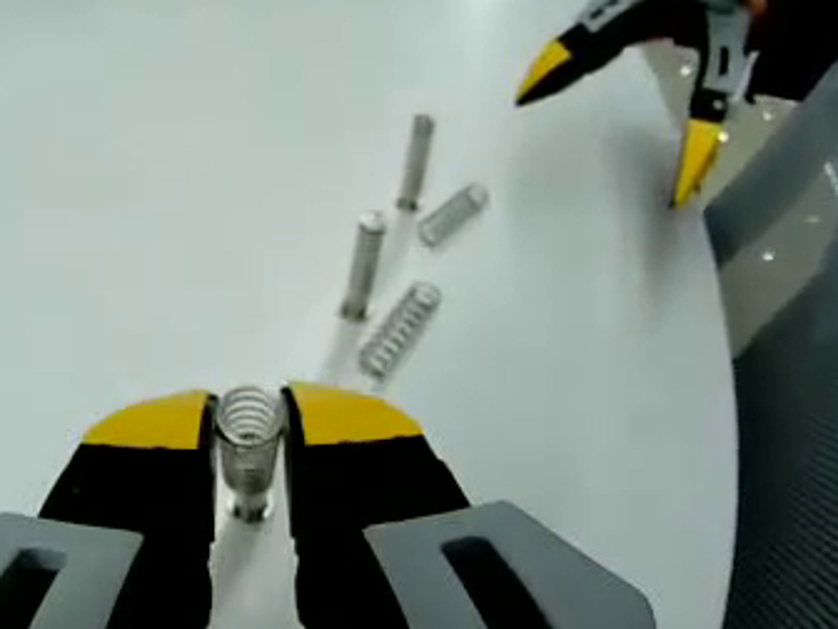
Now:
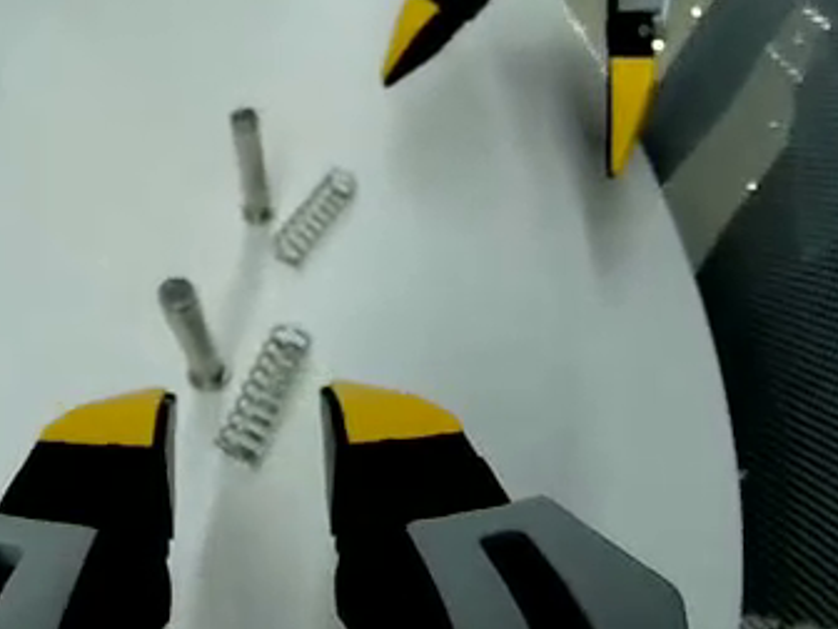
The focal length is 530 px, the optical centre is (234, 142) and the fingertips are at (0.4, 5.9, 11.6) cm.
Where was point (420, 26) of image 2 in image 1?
[554, 65]
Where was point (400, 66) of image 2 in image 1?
[532, 92]
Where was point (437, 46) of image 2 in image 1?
[565, 83]
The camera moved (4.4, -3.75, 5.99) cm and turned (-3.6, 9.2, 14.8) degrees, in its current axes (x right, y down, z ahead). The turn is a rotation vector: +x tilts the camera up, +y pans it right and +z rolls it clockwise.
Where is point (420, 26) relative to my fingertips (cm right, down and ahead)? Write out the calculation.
Same point in image 1: (554, 65)
Lens distortion: too large to triangulate
Depth by eye ≈ 24.0 cm
Right of the camera ≈ 8.9 cm
Down from the camera ≈ -5.6 cm
From the fingertips = (right, down, depth) - fingertips = (8.9, -5.6, 24.0) - (0.4, 5.9, 11.6) = (8.5, -11.5, 12.4) cm
Would closing now pinch that exact spot? no
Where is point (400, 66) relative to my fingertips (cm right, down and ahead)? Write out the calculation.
Same point in image 1: (532, 92)
Lens distortion: too large to triangulate
Depth by eye ≈ 24.7 cm
Right of the camera ≈ 8.0 cm
Down from the camera ≈ -3.7 cm
From the fingertips = (right, down, depth) - fingertips = (8.0, -3.7, 24.7) - (0.4, 5.9, 11.6) = (7.6, -9.6, 13.1) cm
Would closing now pinch that exact spot? no
